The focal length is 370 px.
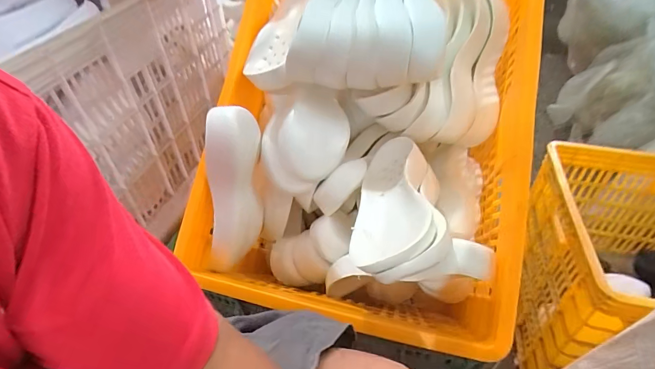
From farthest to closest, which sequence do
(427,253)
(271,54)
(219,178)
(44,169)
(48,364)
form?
(271,54)
(219,178)
(427,253)
(48,364)
(44,169)

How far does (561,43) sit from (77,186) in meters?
2.70

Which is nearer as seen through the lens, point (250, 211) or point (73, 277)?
point (73, 277)

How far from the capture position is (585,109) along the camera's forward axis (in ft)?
5.44

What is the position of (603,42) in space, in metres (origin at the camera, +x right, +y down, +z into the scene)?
(1.424, -0.731, 1.901)

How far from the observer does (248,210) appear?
1.974 feet

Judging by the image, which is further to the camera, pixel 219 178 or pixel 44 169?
pixel 219 178

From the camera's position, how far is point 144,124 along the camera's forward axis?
727 mm

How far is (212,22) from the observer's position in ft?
2.79

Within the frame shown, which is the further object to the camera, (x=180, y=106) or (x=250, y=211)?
(x=180, y=106)

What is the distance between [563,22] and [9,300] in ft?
8.95

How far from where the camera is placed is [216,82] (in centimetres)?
98.5

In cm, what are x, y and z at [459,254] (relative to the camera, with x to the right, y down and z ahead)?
(17.2, 9.1, 47.9)

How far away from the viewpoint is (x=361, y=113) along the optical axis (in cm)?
64.5

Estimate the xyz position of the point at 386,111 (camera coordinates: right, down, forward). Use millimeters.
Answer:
(100, -124, 628)

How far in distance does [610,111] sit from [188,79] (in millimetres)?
1627

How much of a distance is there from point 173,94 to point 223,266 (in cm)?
38.0

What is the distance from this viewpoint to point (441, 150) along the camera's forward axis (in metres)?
0.73

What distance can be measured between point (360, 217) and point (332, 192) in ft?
0.30

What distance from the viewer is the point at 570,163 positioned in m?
1.02

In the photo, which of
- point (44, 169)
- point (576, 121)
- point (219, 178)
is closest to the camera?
point (44, 169)

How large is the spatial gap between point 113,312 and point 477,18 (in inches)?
27.01

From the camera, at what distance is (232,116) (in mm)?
548
